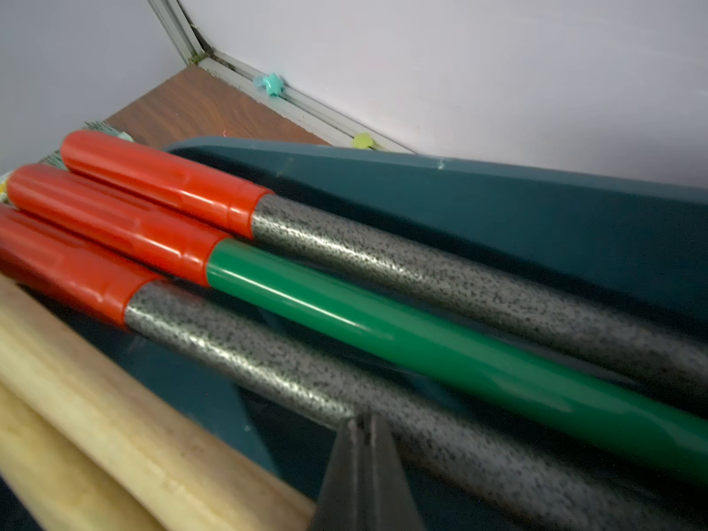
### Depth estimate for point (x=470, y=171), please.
About 120 mm.

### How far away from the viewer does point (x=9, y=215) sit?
Maybe 130 mm.

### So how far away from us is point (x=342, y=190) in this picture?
The camera is 148 mm from point (x=342, y=190).

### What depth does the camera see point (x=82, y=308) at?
About 117 mm.

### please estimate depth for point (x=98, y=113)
Roughly 415 mm.

